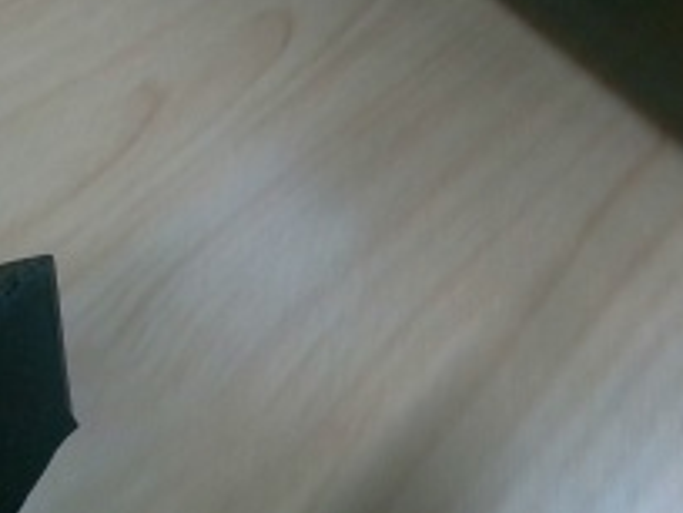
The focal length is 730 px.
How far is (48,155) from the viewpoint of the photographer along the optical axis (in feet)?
0.546

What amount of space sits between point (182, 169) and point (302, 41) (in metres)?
0.051

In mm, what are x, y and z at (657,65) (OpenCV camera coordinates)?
(88, -53, 205)

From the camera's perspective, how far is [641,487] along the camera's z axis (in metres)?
0.145

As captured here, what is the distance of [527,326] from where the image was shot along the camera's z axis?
0.160m

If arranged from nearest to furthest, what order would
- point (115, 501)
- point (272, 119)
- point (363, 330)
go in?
point (115, 501) → point (363, 330) → point (272, 119)

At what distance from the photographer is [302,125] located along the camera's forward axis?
180 mm

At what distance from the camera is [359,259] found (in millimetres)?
163

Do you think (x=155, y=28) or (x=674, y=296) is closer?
(x=674, y=296)

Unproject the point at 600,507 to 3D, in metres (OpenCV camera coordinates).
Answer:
(0.051, 0.050, 0.143)

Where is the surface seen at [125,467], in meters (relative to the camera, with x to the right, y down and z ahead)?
(-0.041, 0.040, 0.135)

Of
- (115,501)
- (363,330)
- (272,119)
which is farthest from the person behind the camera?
(272,119)

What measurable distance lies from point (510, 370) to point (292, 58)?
0.097 meters

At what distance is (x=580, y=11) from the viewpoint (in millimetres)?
212

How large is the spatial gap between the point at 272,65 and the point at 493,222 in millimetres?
69

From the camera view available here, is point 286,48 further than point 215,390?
Yes

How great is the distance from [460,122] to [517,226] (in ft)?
0.106

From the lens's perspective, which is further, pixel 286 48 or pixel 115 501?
pixel 286 48

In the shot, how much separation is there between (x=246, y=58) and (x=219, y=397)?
9.1 cm

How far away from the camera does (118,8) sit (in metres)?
0.192

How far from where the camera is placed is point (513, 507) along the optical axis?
140mm

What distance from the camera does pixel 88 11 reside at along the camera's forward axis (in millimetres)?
190
